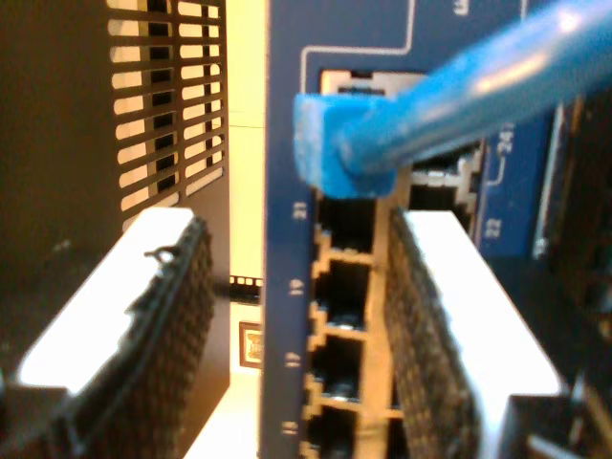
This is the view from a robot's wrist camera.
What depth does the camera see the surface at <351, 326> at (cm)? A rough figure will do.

10

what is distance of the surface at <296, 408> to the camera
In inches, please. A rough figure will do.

4

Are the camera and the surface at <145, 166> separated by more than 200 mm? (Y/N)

Y

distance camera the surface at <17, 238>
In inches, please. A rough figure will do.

10

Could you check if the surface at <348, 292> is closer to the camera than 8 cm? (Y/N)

N

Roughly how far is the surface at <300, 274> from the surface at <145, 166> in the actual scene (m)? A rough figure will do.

0.29

